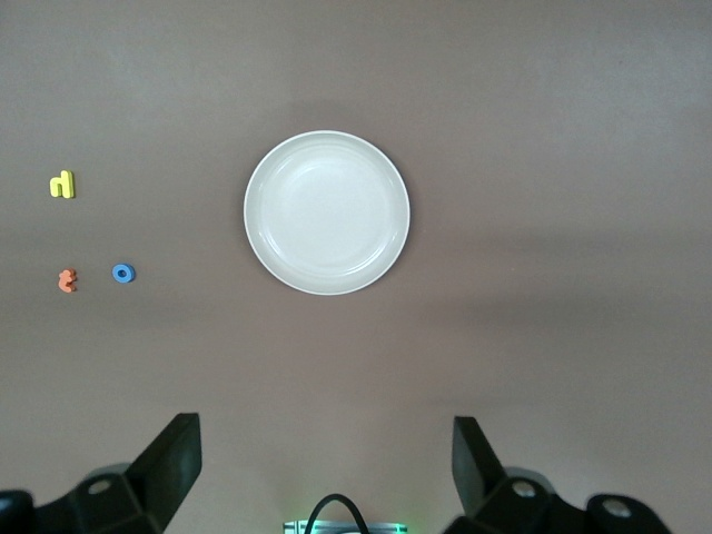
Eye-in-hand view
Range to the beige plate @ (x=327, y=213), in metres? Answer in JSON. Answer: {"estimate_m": 0.537}
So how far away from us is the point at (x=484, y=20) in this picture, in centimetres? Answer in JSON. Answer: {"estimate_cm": 47.6}
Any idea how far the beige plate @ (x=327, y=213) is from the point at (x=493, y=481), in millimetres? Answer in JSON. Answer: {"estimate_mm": 448}
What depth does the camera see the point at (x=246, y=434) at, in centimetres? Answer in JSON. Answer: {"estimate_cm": 63.4}
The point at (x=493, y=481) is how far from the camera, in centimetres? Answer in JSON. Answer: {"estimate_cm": 11.3}
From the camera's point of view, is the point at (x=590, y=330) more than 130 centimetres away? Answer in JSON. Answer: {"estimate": false}
